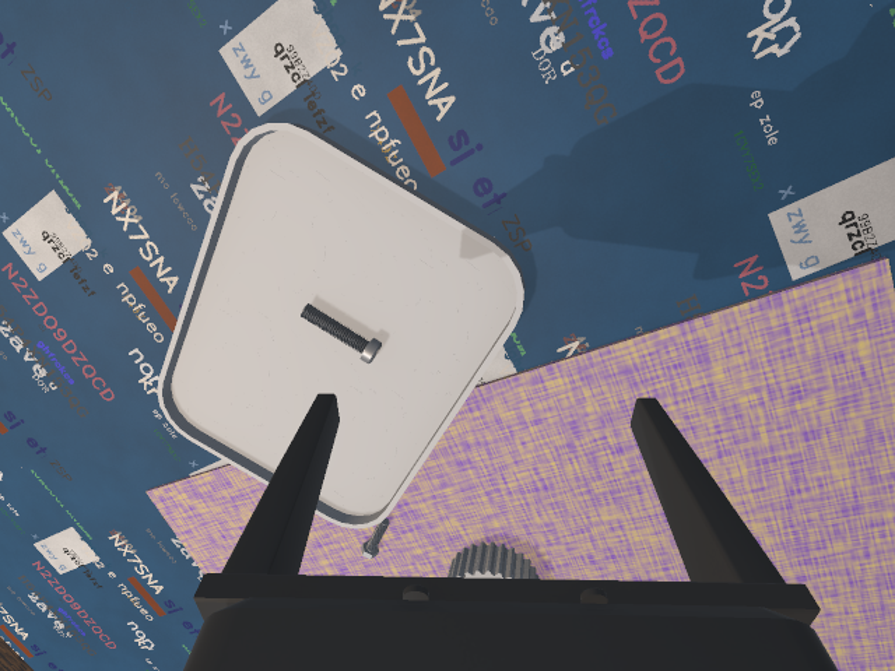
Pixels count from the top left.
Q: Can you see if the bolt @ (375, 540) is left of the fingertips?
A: yes
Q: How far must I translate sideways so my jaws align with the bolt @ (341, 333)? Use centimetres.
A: 6.5 centimetres to the left
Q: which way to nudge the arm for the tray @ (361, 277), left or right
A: left
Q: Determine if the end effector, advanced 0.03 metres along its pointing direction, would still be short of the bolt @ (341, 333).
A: yes
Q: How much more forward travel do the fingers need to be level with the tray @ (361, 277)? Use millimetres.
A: approx. 91 millimetres
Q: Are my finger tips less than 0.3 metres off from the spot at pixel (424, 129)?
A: yes
